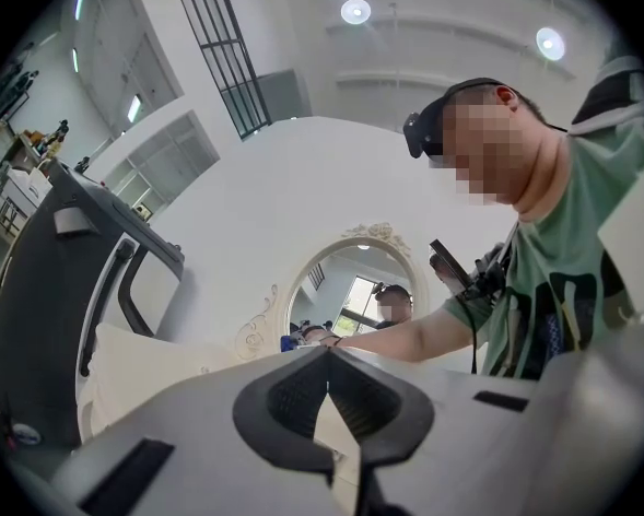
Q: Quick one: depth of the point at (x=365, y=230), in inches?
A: 28.0
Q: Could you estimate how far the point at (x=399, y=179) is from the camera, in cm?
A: 93.8
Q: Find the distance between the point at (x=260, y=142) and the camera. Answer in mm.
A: 1871
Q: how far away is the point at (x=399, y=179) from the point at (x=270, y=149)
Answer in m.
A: 1.447
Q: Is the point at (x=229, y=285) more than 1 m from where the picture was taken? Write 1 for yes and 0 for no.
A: 0
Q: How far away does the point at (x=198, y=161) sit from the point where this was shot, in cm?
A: 216.2
